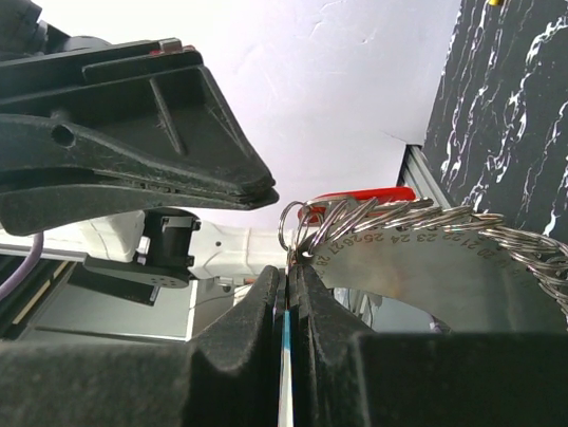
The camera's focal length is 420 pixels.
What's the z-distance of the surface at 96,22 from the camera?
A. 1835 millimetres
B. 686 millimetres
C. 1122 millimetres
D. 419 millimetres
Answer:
B.
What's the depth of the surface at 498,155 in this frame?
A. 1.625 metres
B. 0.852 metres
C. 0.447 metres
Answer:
C.
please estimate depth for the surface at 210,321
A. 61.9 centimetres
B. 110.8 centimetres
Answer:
B.
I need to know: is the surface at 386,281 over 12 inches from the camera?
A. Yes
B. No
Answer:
B.
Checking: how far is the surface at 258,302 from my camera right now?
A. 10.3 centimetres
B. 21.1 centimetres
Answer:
A.
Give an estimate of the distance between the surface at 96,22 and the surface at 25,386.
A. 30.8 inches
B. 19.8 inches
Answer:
A.
